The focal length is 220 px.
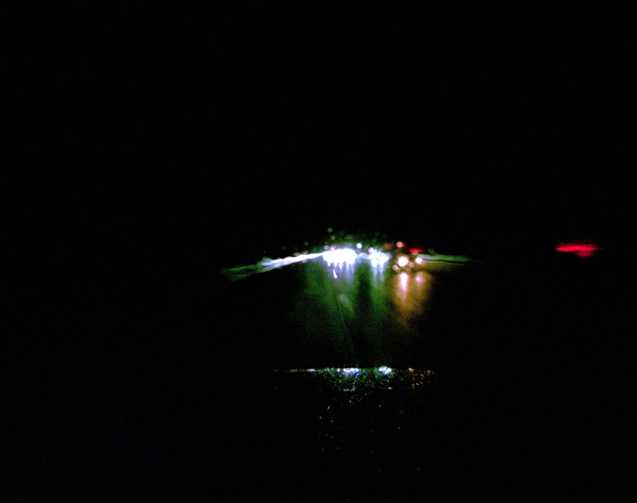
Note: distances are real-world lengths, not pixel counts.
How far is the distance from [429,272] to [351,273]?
564 centimetres

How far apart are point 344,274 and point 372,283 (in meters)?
4.56

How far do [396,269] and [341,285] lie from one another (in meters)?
9.93

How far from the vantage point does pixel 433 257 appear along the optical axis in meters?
27.9

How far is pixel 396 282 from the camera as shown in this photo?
11653 millimetres

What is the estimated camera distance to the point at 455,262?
2275cm

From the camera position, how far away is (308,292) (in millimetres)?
9383

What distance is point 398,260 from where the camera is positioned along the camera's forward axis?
19.3 meters

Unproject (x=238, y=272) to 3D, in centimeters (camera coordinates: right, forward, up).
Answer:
(-383, 1057, -88)

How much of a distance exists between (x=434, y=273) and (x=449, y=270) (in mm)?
3059

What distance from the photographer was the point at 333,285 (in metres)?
10.7

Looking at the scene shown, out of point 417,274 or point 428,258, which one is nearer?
point 417,274

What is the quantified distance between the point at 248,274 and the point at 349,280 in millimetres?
5640

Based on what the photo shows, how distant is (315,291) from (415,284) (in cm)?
493

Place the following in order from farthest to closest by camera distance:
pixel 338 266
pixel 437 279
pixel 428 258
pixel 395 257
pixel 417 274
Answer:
pixel 428 258
pixel 338 266
pixel 395 257
pixel 417 274
pixel 437 279

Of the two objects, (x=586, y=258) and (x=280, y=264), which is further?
(x=280, y=264)

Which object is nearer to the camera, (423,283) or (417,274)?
(423,283)

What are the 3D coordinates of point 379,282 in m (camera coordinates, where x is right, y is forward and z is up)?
(3.12, 11.78, -1.50)

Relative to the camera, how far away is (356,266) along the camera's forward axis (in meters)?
23.8

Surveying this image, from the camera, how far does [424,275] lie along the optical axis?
1412 cm

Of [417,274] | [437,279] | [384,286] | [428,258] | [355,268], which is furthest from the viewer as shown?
[428,258]

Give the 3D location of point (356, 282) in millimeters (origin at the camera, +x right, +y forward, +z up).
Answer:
(1987, 12155, -1521)

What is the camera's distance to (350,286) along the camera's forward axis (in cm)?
1049
